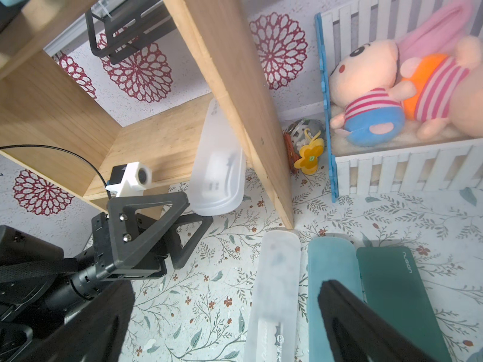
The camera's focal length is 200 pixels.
- How much should the hand move in the plane at right angles to the fingers to point right at the dark green case at (396, 296) (centimetres)?
- About 23.3cm right and 17.3cm down.
